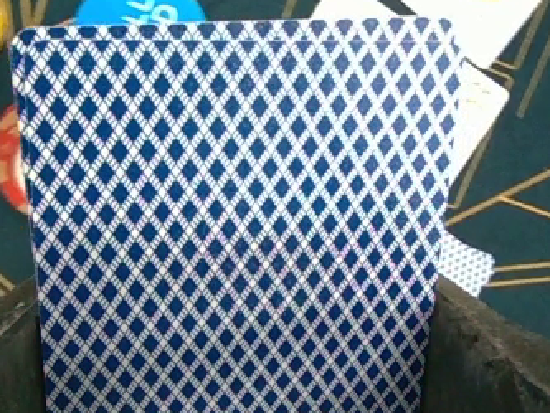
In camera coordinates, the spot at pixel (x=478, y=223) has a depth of 312 mm.
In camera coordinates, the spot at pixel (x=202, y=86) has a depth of 103 mm.
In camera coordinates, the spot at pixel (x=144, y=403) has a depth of 114 mm.
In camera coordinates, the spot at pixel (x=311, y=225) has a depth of 112 mm.
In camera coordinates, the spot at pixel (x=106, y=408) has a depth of 114 mm.
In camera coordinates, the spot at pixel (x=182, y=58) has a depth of 102 mm.
